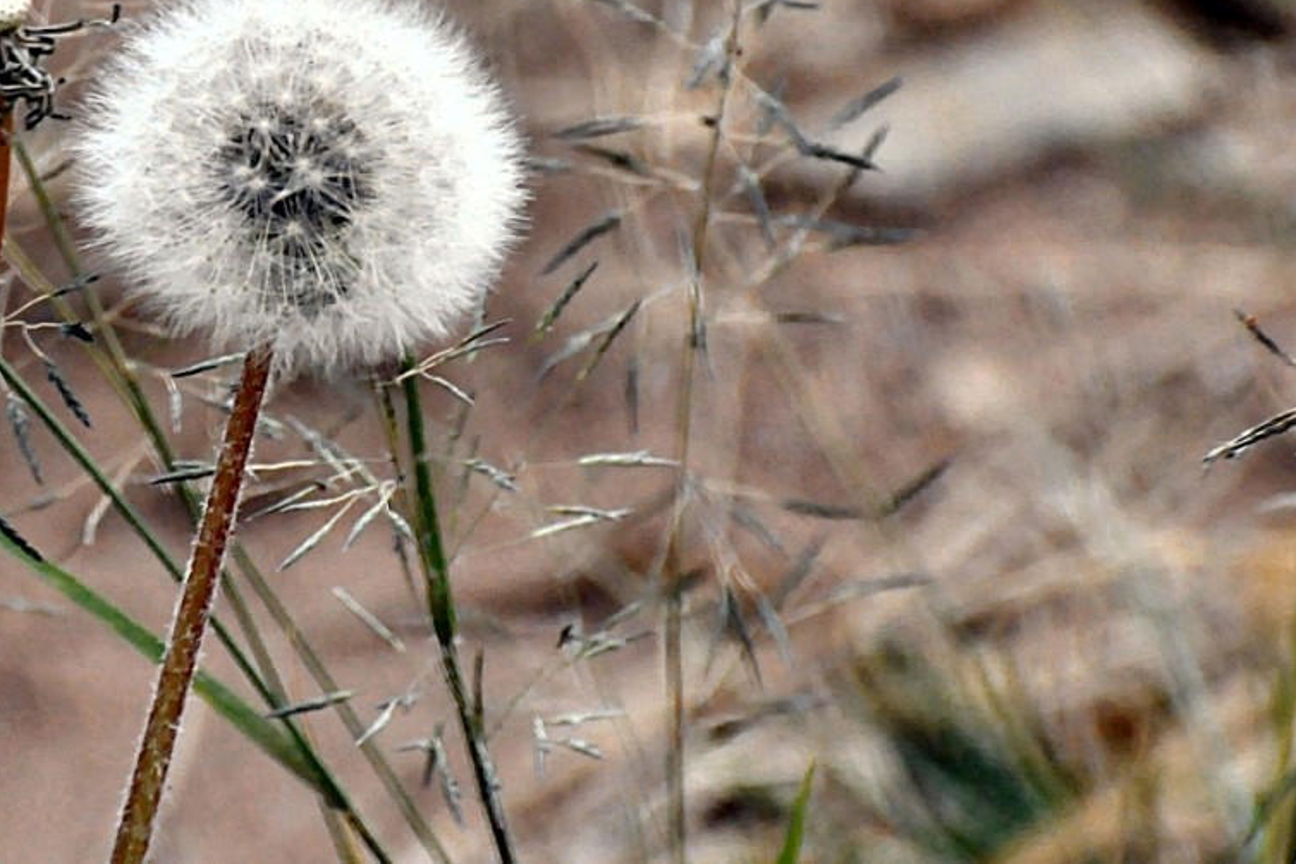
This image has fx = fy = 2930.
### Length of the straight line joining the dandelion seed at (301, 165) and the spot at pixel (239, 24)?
0.7 inches

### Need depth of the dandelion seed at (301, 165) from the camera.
11.1 inches

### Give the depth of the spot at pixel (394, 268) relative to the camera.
11.3 inches

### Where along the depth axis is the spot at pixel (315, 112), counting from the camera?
11.2 inches

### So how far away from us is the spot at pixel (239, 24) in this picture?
11.5 inches

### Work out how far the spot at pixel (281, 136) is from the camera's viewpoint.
11.2 inches

